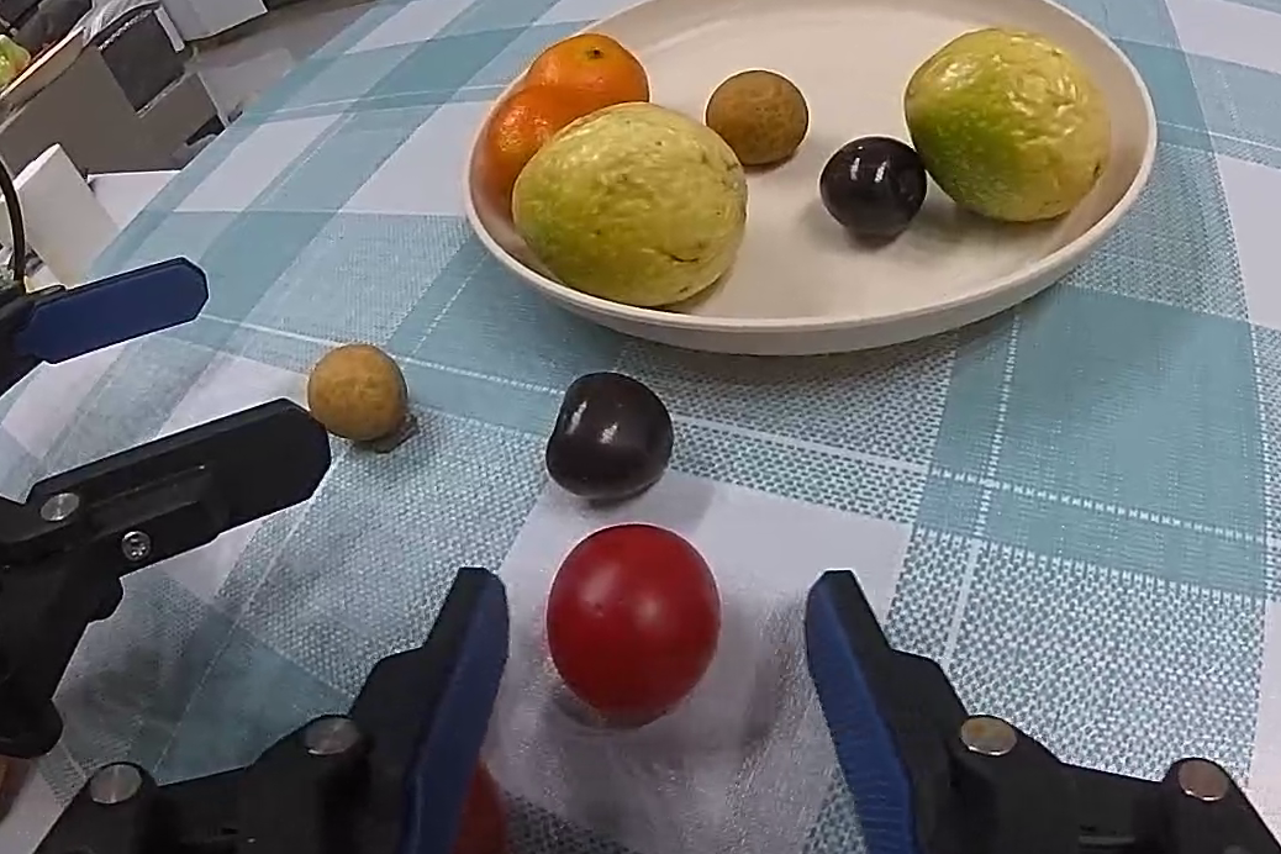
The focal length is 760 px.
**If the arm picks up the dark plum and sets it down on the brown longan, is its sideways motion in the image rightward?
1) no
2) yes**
1

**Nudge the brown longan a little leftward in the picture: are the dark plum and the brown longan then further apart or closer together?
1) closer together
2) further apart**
2

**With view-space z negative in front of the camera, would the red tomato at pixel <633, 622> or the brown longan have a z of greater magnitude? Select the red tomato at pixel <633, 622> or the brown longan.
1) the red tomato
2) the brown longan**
2

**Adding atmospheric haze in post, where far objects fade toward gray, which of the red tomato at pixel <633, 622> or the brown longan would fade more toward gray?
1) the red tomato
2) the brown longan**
2

